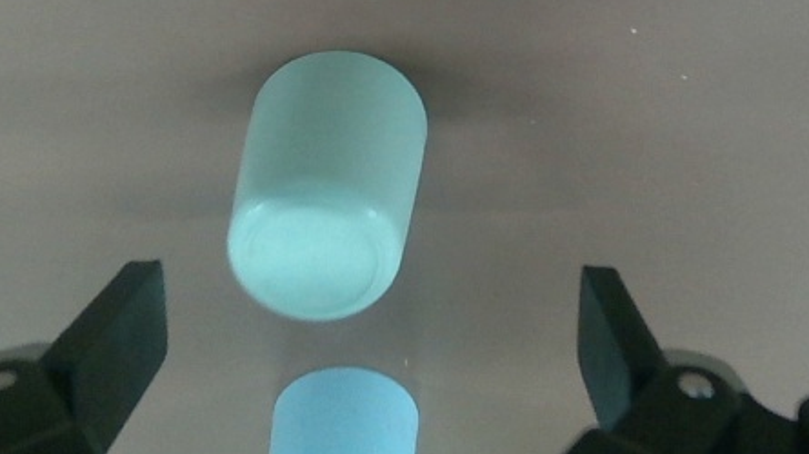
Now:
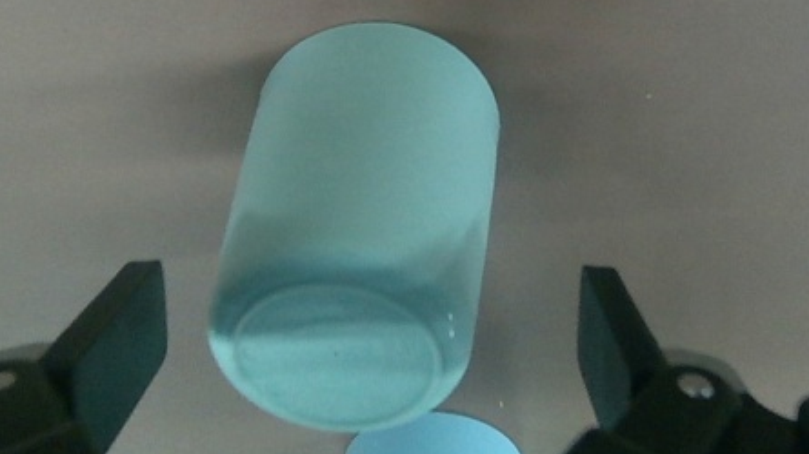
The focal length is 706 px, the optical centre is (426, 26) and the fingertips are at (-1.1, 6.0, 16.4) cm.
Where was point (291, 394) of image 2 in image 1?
[277, 288]
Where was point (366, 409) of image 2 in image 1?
[328, 298]
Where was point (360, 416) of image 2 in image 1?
[323, 305]
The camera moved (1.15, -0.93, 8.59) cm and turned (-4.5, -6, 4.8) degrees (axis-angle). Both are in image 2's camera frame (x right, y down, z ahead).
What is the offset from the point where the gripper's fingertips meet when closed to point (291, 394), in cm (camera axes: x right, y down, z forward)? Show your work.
In image 1: (277, 288)
Lens distortion: small
Without the rotation = (277, 288) rotated by (4.5, 6, -4.8) degrees = (375, 231)
Parallax in y = 231 - 394 = -163 px
Pixels from centre = 231 - 26 = 205 px
Depth = (focal length * move down - pixels from centre * move ahead) / parallax = (706 * (-0.93) - 205 * 8.59) / (-163) = (-656.58 - 1760.95) / (-163) = -2417.53 / (-163) = 14.8 cm
Right of the camera = (x - centre x) * depth / focal length = (291 - 426) * 14.8 / 706 = -2.8 cm
Down from the camera = (y - centre y) * depth / focal length = (394 - 26) * 14.8 / 706 = 7.7 cm
From the fingertips = (right, down, depth) - fingertips = (-2.8, 7.7, 14.8) - (-1.1, 6.0, 16.4) = (-1.7, 1.7, -1.6) cm
Between the fingers? maybe
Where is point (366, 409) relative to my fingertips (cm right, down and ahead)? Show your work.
In image 1: (328, 298)
Lens distortion: small
Without the rotation = (328, 298) rotated by (4.5, 6, -4.8) degrees = (424, 238)
Parallax in y = 238 - 409 = -171 px
Pixels from centre = 238 - 26 = 212 px
Depth = (focal length * move down - pixels from centre * move ahead) / parallax = (706 * (-0.93) - 212 * 8.59) / (-171) = (-656.58 - 1821.08) / (-171) = -2477.66 / (-171) = 14.5 cm
Right of the camera = (x - centre x) * depth / focal length = (366 - 426) * 14.5 / 706 = -1.2 cm
Down from the camera = (y - centre y) * depth / focal length = (409 - 26) * 14.5 / 706 = 7.9 cm
From the fingertips = (right, down, depth) - fingertips = (-1.2, 7.9, 14.5) - (-1.1, 6.0, 16.4) = (-0.1, 1.9, -1.9) cm
Between the fingers? maybe
